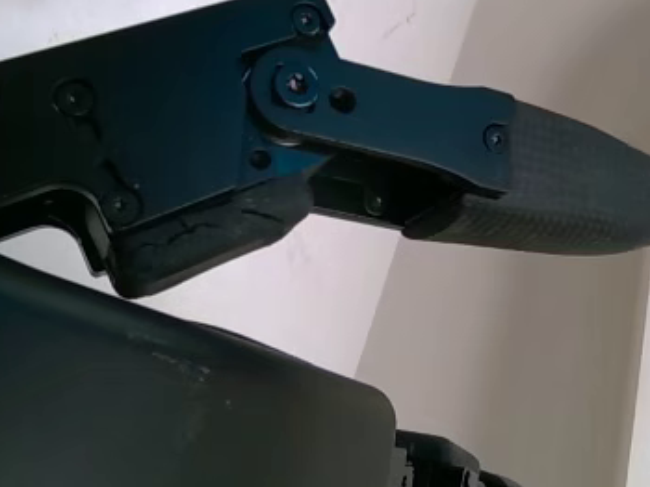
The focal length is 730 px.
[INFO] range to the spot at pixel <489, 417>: 0.76 m
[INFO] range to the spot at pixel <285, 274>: 0.53 m
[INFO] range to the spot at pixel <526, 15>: 1.07 m
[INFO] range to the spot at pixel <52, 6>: 0.26 m
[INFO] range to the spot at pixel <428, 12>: 0.77 m
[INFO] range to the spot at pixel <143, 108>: 0.08 m
